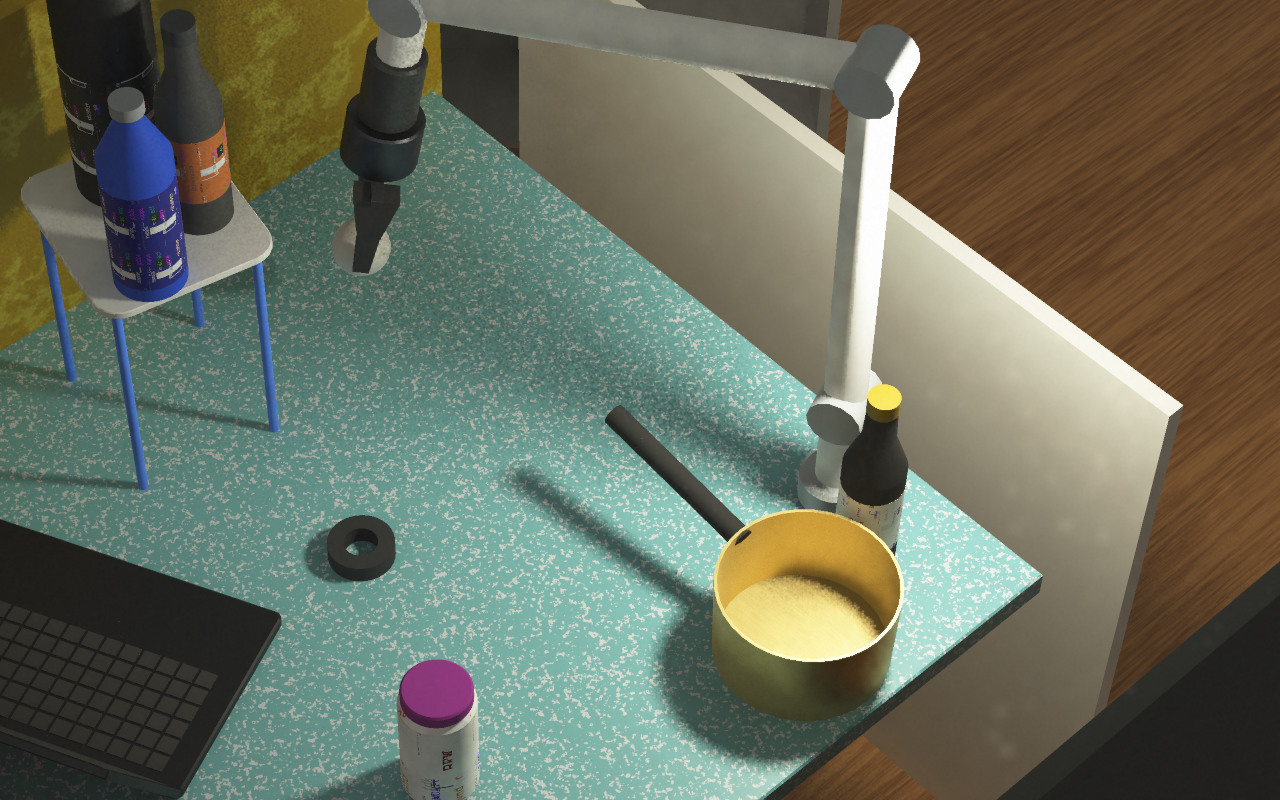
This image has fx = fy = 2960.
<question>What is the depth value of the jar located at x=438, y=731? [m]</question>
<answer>2.50 meters</answer>
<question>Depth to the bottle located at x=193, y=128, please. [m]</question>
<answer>2.57 meters</answer>
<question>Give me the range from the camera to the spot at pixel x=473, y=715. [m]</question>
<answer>2.51 meters</answer>
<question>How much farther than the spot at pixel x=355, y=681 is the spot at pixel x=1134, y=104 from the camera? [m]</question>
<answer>1.56 meters</answer>
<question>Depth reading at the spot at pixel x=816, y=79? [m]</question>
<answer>2.42 meters</answer>
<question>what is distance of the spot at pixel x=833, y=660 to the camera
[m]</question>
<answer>2.59 meters</answer>
